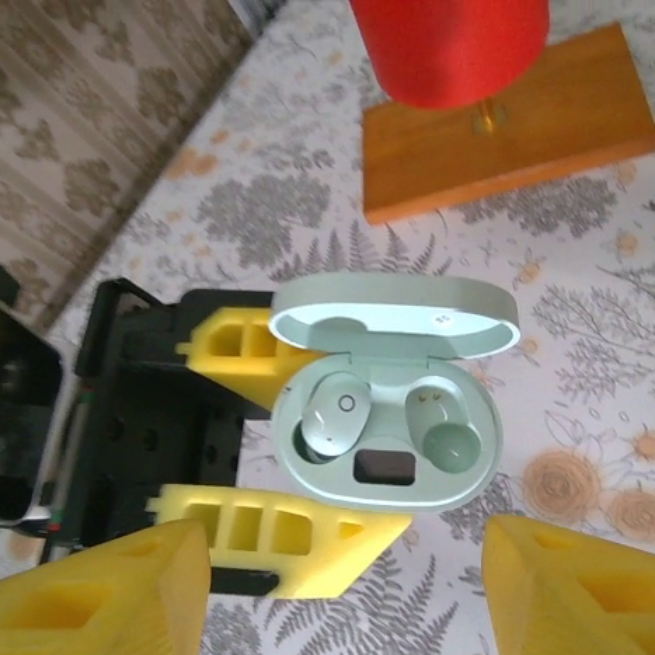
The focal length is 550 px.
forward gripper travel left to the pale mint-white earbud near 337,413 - 1.9 in
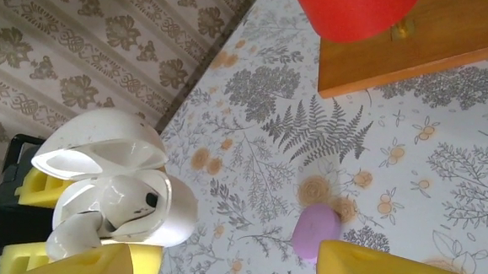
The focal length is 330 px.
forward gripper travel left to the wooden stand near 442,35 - 11.6 in
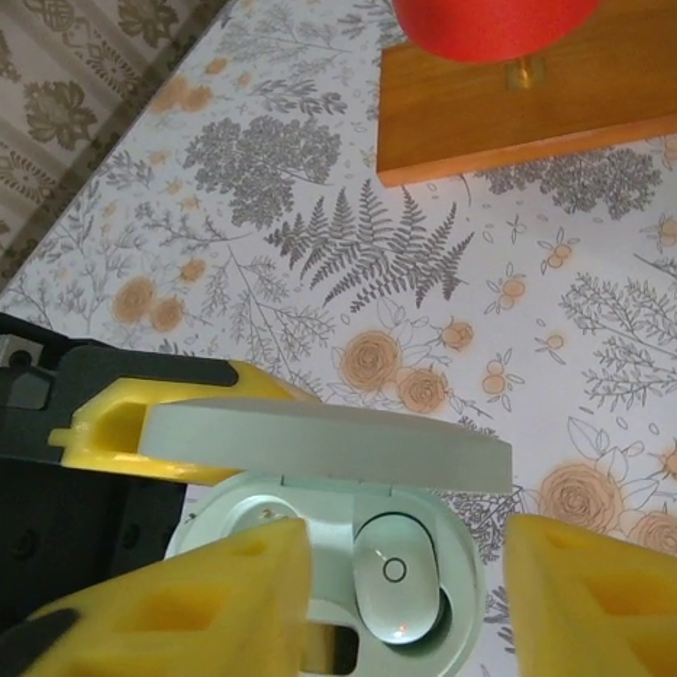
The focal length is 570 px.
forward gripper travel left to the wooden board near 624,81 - 12.5 in
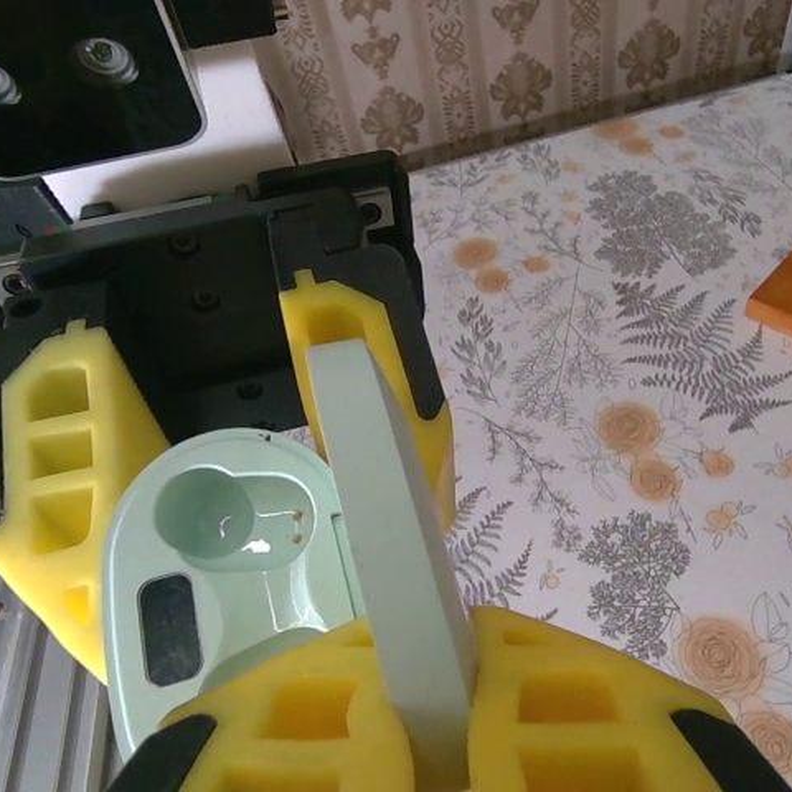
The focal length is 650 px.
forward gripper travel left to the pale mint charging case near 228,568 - 0.4 in
